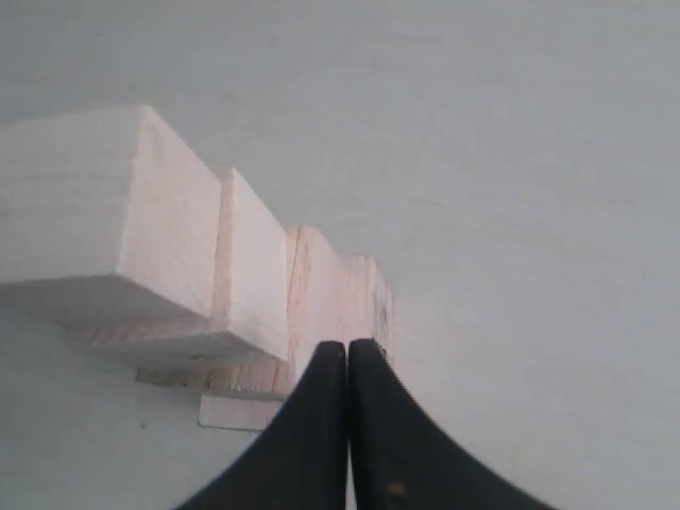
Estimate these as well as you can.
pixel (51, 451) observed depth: 335 millimeters
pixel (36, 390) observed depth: 354 millimeters
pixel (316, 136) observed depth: 379 millimeters
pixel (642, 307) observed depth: 286 millimeters
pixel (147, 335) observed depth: 134 millimeters
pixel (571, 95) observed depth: 345 millimeters
